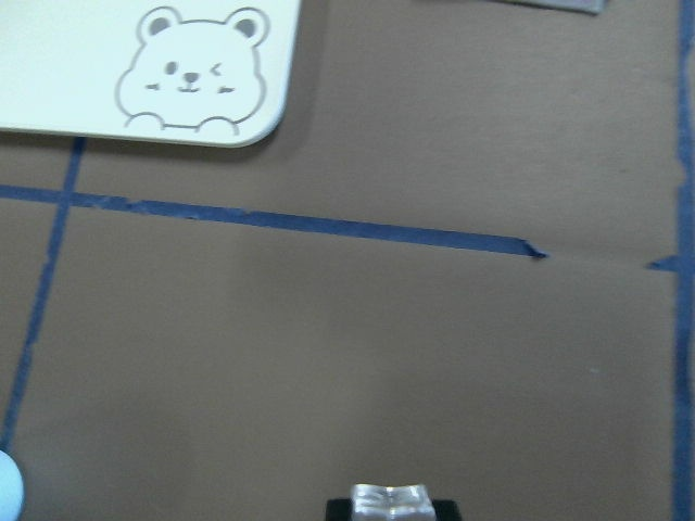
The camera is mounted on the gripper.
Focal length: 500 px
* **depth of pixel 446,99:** 0.323 meters
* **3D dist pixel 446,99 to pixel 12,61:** 0.325 meters
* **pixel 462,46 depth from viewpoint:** 0.329 meters
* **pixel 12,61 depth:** 0.377 meters
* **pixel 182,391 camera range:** 0.308 meters
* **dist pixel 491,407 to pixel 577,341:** 0.061 meters
